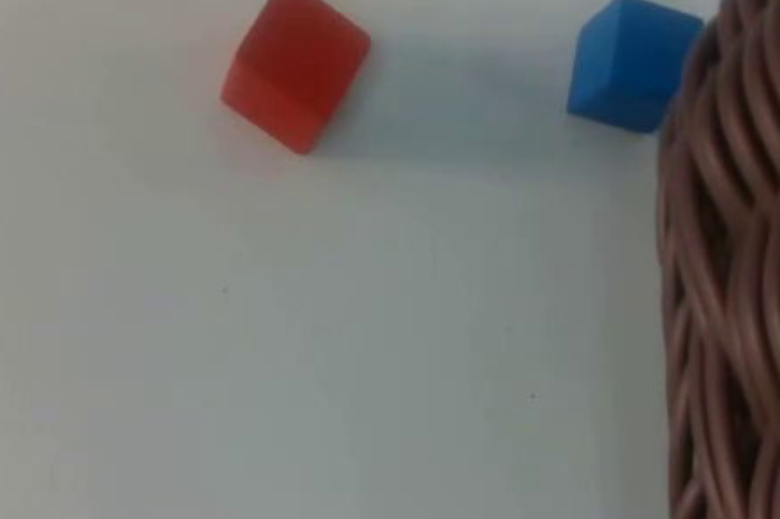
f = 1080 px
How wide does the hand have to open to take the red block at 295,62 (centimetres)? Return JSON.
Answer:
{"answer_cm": 3.0}
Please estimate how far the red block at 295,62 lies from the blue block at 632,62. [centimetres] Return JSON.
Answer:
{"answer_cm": 10.4}
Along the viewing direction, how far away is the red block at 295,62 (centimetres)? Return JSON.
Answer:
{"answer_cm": 29.0}
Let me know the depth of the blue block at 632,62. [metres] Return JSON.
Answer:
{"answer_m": 0.325}
